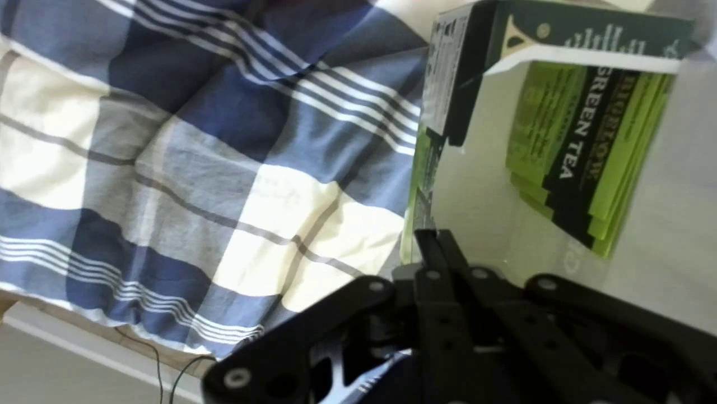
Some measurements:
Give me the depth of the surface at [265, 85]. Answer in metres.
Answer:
0.314
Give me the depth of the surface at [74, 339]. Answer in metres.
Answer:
1.594
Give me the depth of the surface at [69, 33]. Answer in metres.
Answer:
0.308
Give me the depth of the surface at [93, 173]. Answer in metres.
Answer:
0.371
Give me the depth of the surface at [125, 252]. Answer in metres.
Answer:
0.418
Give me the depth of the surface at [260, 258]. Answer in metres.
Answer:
0.397
